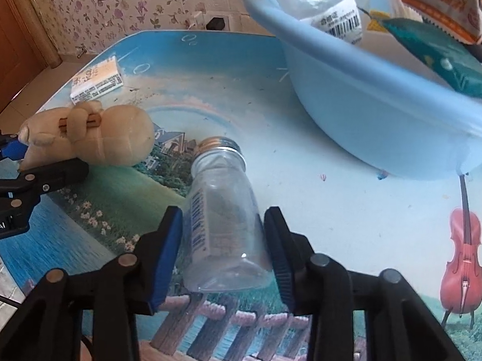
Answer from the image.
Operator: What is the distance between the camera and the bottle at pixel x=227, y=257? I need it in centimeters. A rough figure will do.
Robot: 9 cm
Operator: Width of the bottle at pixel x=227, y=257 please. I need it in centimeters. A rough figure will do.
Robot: 3 cm
